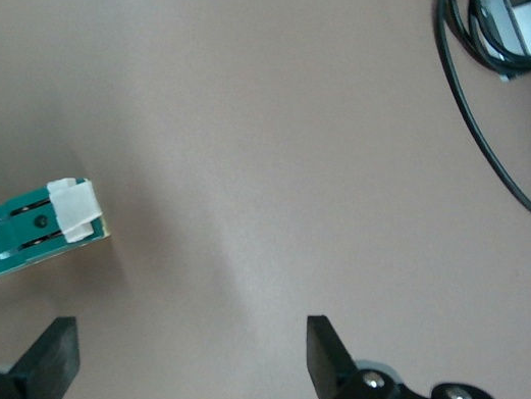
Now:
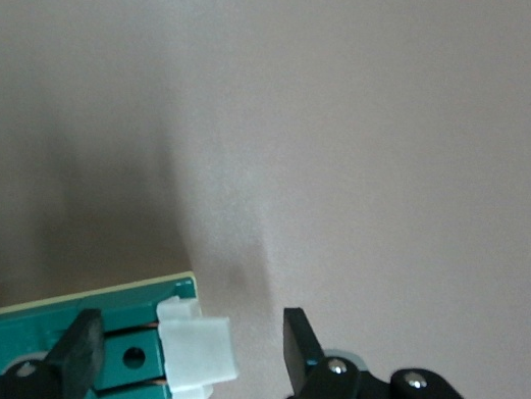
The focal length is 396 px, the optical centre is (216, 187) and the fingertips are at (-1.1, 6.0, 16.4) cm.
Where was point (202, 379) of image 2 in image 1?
[80, 220]
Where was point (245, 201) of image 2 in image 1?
[124, 125]
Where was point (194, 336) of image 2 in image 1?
[71, 196]
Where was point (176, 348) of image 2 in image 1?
[62, 206]
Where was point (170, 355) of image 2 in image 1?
[59, 211]
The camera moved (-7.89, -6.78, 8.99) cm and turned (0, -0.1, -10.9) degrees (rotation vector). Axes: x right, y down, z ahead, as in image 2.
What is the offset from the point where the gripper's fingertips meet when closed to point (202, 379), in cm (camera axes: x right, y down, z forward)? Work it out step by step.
In image 1: (80, 220)
Lens distortion: small
Corrected for the turn = (80, 220) rotated by (0, 0.1, 10.9) degrees = (77, 194)
Shift in y = 194 − 379 = -185 px
Pixels from centre = 194 − 187 = 7 px
Depth = (focal length × move down − pixels from centre × move ahead) / shift = (396 × (-6.78) − 7 × 8.99) / (-185) = (-2684.88 − 62.93) / (-185) = -2747.81 / (-185) = 14.9 cm
Right of the camera = (x − centre x) × depth / focal length = (202 − 216) × 14.9 / 396 = -0.5 cm
Down from the camera = (y − centre y) × depth / focal length = (379 − 187) × 14.9 / 396 = 7.2 cm
Offset = (right, down, depth) − fingertips = (-0.5, 7.2, 14.9) − (-1.1, 6.0, 16.4) = (0.6, 1.2, -1.5) cm
Is that point where the fingertips would close? maybe
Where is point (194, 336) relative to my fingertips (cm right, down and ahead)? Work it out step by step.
In image 1: (71, 196)
Lens distortion: small
Corrected for the turn = (71, 196) rotated by (0, 0.1, 10.9) degrees = (73, 168)
Shift in y = 168 − 336 = -168 px
Pixels from centre = 168 − 187 = -19 px
Depth = (focal length × move down − pixels from centre × move ahead) / shift = (396 × (-6.78) − (-19) × 8.99) / (-168) = (-2684.88 − (-170.81)) / (-168) = -2514.07 / (-168) = 15.0 cm
Right of the camera = (x − centre x) × depth / focal length = (194 − 216) × 15.0 / 396 = -0.8 cm
Down from the camera = (y − centre y) × depth / focal length = (336 − 187) × 15.0 / 396 = 5.6 cm
Offset = (right, down, depth) − fingertips = (-0.8, 5.6, 15.0) − (-1.1, 6.0, 16.4) = (0.3, -0.4, -1.4) cm
Is that point where the fingertips would close? yes
